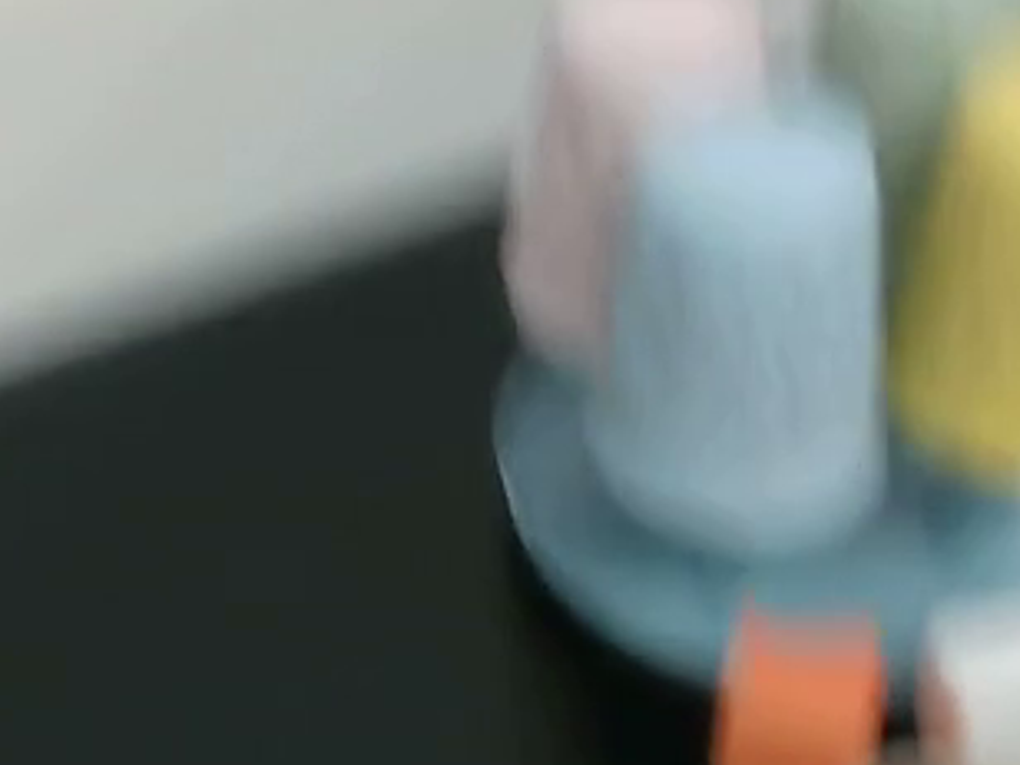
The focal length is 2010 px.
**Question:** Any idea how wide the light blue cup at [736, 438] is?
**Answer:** 0.067 m

